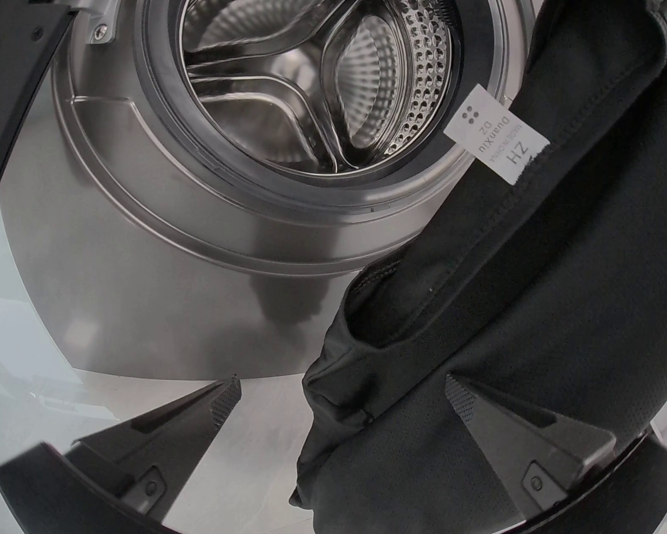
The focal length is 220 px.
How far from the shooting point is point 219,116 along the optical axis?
0.32 meters

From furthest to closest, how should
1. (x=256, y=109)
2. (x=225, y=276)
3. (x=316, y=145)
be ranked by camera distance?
(x=316, y=145)
(x=256, y=109)
(x=225, y=276)

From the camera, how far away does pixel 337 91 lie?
0.35 metres

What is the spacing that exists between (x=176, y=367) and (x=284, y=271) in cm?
21.4

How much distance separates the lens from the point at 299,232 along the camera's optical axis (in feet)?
0.65

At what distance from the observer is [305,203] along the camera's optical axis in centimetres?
18.0

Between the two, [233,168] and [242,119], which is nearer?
[233,168]

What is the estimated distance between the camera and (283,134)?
0.39 m

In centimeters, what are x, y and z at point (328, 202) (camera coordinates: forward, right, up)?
(18.6, -0.4, 5.6)

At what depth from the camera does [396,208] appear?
0.21m

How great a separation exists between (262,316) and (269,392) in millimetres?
174

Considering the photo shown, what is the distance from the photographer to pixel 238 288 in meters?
0.20

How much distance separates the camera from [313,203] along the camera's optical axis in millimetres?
182

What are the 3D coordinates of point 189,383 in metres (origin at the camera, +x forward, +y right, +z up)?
(0.269, -0.218, -0.174)

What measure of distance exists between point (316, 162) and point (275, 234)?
32.3cm

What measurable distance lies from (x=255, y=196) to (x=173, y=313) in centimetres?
14.7

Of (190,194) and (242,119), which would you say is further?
(242,119)

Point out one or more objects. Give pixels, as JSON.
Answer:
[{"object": "cloth", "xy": [567, 284]}, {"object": "white tag", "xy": [494, 135]}]
